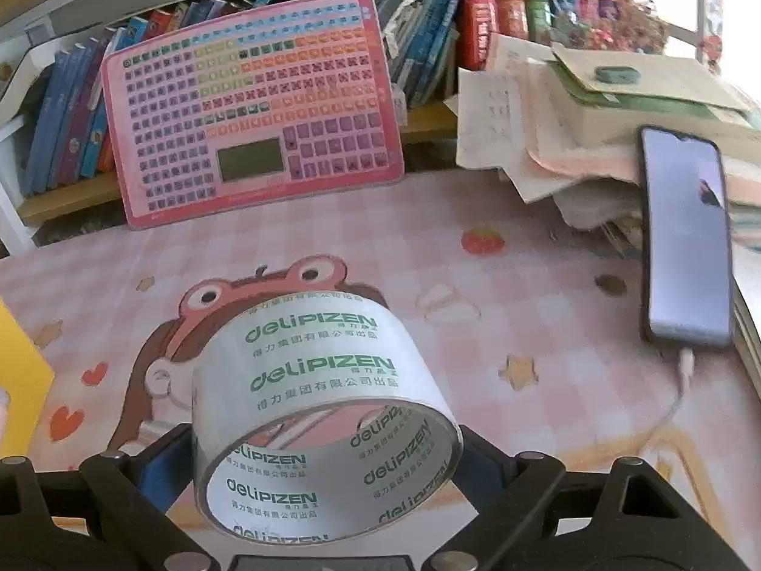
**I need the width of the tape roll @ <343, 446>. I need it in cm.**
6.4 cm.

**how far is the tape roll @ <343, 446> from the dark phone @ <687, 285> in real life
I need it in cm.**
25.5 cm.

**Which has the lower depth value, the dark phone @ <687, 285> or the tape roll @ <343, 446>?**
The tape roll.

